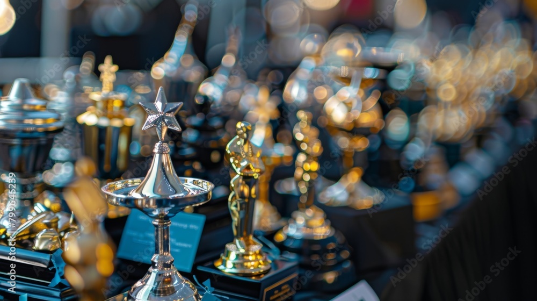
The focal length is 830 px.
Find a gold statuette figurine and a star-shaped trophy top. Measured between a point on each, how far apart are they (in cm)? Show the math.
Gold statuette figurine: at (243, 207), depth ~ 98.0 cm
Star-shaped trophy top: at (161, 114), depth ~ 83.0 cm
Offset in the image plane ~ 12.9 cm
Depth offset = 98.0 - 83.0 = 15.0 cm
Straight-line distance = sqrt(offset in the image plane**2 + depth offset**2) = sqrt(12.9**2 + 15.0**2) = 19.8 cm
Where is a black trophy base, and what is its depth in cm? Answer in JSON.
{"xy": [377, 231], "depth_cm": 118.9}
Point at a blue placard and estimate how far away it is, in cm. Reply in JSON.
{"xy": [145, 239], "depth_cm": 98.1}
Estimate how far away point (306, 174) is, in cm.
114.4
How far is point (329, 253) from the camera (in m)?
1.107
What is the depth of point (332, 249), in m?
1.115
